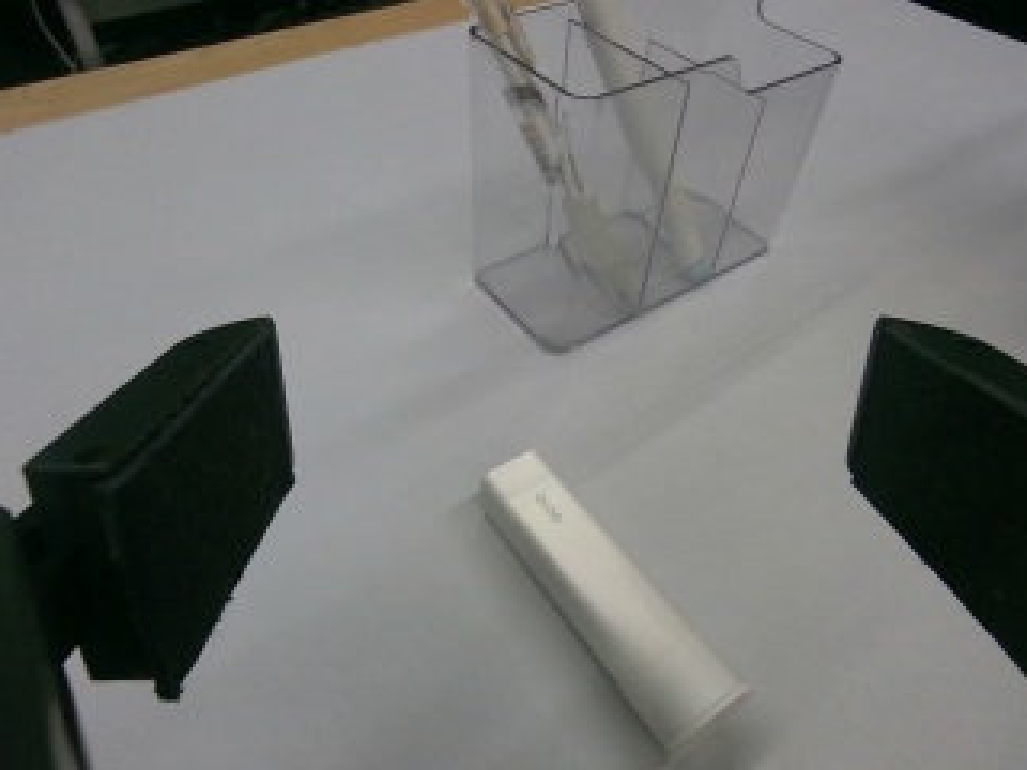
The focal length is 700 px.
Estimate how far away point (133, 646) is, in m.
0.066
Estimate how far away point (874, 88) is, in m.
0.431
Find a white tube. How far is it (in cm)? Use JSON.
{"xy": [681, 688], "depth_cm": 16.5}
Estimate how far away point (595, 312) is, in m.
0.263
